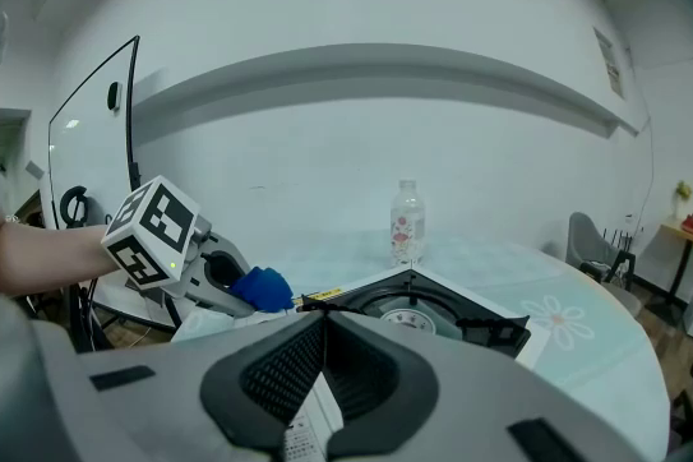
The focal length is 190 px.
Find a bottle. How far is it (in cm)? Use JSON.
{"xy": [407, 207], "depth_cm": 42.0}
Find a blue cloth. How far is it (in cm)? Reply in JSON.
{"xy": [262, 289], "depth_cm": 22.7}
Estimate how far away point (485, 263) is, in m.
0.445
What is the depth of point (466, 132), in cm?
73.3
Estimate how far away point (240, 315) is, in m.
0.217
